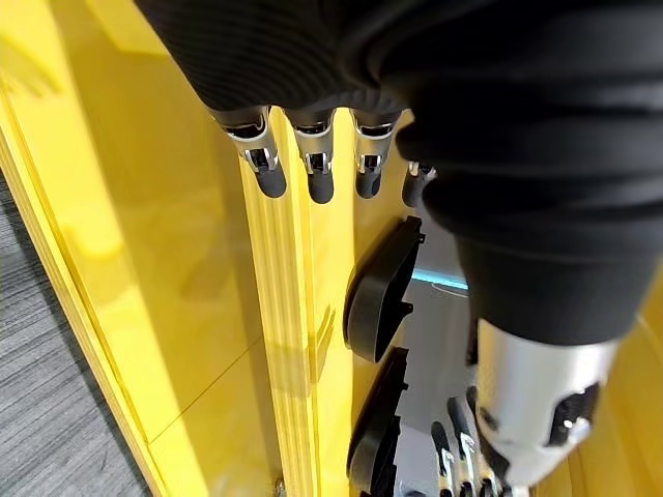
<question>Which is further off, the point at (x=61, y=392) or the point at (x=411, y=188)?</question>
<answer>point at (x=61, y=392)</answer>
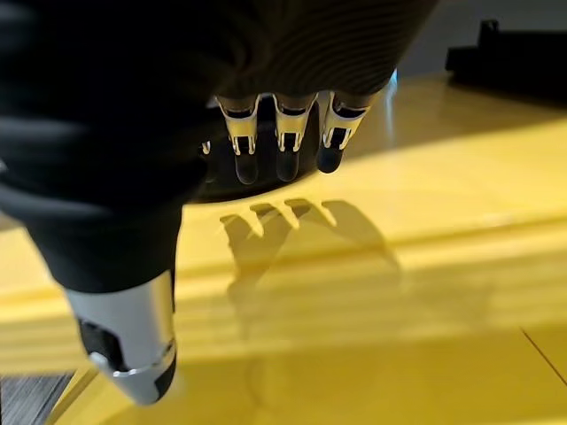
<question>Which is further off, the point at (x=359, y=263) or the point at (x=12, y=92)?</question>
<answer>point at (x=359, y=263)</answer>
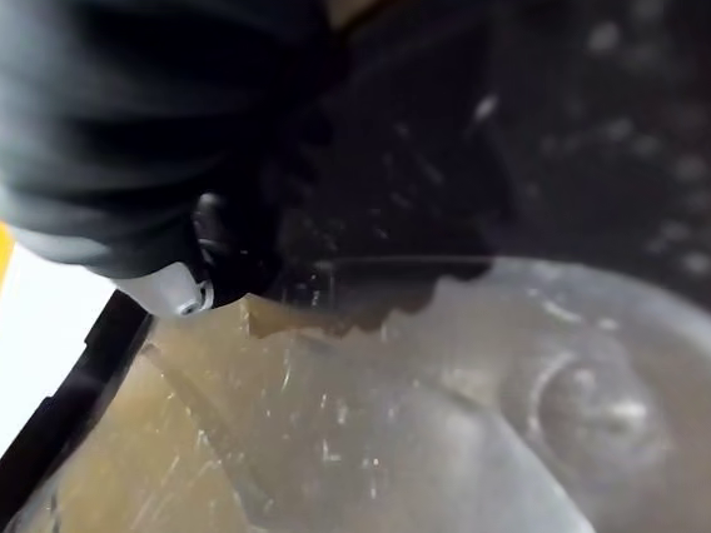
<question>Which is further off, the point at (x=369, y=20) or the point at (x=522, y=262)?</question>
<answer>point at (x=522, y=262)</answer>
